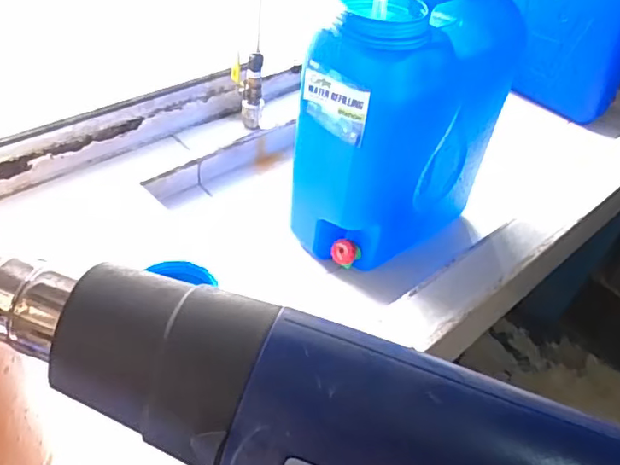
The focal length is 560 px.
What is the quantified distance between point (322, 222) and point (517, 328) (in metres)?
1.193

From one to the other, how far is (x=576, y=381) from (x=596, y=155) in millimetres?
858

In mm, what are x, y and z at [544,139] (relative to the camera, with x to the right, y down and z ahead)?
(541, -216, 1293)

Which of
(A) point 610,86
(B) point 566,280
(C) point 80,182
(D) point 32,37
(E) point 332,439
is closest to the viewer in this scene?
(E) point 332,439

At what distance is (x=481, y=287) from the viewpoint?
0.822m

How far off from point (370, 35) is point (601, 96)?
0.870m

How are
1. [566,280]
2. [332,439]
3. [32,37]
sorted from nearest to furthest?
1. [332,439]
2. [32,37]
3. [566,280]

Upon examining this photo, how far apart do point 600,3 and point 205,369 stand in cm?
129.0

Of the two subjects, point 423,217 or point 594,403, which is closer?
point 423,217

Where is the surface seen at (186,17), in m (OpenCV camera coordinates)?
(-0.198, -0.344, 0.876)

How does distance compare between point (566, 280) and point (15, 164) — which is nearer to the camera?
point (15, 164)

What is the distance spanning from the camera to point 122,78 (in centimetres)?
89.2

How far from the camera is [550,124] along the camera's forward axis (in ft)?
4.361

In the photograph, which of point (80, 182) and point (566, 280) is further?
point (566, 280)

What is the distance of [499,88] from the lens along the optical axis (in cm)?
83.2

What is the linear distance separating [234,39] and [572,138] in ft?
2.665

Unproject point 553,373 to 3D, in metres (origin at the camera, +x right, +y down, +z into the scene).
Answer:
(0.743, 0.429, 1.737)

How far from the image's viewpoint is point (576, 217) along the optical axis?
948mm

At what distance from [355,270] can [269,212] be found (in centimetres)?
22.2

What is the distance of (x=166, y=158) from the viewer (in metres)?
0.969

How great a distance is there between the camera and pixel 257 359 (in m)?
0.188

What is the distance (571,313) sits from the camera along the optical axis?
173.8 cm

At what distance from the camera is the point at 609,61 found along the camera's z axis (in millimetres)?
1230
